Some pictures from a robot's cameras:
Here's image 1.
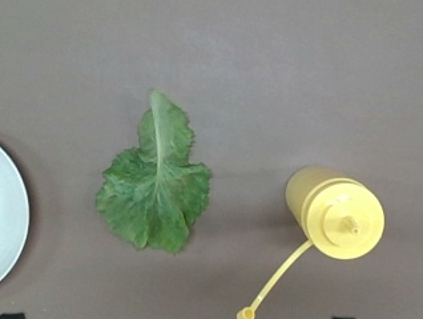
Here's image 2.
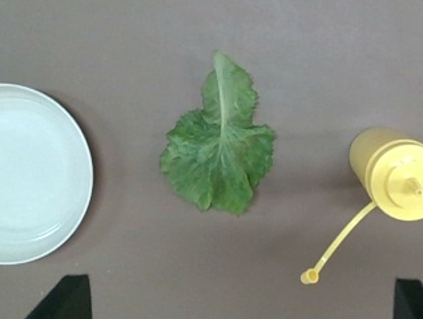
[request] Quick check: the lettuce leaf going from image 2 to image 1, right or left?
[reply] Left
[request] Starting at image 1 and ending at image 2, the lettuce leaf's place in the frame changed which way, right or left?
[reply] Right
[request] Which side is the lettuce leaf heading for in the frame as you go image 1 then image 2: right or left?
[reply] Right
